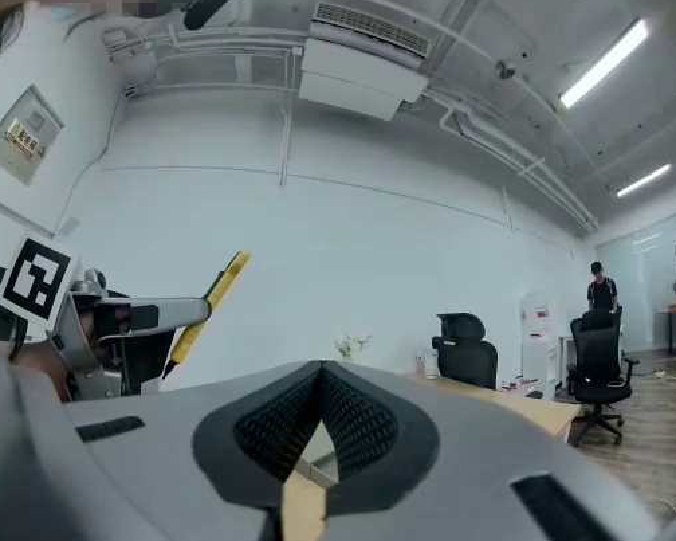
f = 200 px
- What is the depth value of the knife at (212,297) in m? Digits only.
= 0.20
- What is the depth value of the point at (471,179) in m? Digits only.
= 2.00
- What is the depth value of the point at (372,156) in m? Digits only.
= 1.66
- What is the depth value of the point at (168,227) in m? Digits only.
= 1.08
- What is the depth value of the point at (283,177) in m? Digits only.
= 1.36
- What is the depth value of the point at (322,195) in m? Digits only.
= 1.42
